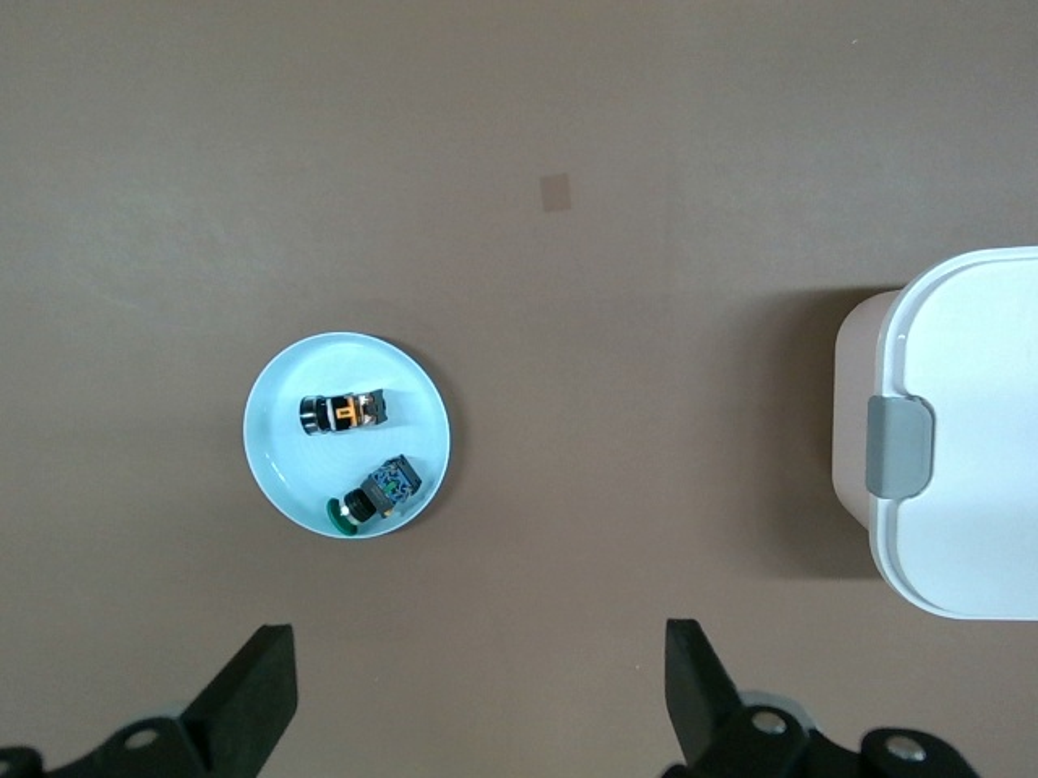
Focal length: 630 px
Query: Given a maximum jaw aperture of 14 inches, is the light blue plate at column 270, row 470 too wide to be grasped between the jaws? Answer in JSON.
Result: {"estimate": false}
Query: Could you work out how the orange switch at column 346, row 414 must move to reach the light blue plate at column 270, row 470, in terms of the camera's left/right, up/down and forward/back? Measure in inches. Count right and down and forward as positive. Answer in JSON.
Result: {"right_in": -3.2, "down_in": 2.1, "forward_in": 1.5}
